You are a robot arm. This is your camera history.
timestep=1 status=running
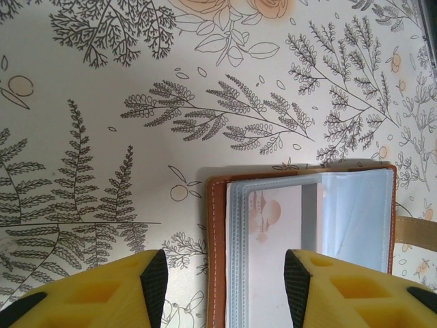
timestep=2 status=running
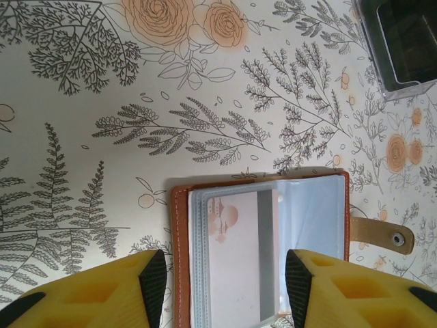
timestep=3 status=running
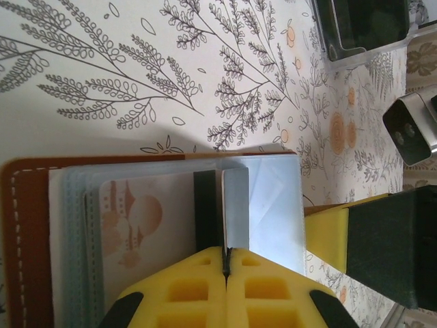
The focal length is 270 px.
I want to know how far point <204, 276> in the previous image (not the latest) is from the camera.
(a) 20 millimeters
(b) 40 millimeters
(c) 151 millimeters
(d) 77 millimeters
c
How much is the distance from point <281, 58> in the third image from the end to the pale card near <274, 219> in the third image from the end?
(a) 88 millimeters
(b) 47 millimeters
a
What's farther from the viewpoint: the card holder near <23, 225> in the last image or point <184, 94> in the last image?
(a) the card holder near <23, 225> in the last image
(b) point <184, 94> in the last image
b
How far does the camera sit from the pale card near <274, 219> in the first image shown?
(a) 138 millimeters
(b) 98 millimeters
a
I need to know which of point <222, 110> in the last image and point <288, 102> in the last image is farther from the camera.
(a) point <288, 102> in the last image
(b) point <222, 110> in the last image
a
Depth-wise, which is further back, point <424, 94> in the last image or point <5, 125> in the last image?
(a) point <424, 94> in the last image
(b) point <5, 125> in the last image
a
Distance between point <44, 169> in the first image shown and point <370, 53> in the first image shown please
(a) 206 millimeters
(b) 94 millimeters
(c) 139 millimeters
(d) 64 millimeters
a
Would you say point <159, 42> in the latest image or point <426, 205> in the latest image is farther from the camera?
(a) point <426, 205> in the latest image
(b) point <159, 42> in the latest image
a
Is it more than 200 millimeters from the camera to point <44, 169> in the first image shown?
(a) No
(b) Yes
a
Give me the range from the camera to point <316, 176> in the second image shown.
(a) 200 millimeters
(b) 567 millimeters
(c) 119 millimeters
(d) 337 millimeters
a
